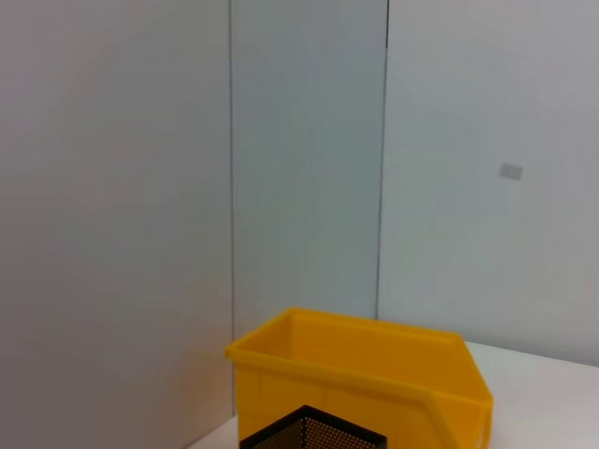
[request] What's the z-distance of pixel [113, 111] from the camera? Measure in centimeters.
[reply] Maybe 45.8 centimeters.
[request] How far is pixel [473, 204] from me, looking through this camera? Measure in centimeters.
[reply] Looks like 89.2 centimeters.
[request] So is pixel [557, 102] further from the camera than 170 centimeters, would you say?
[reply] no
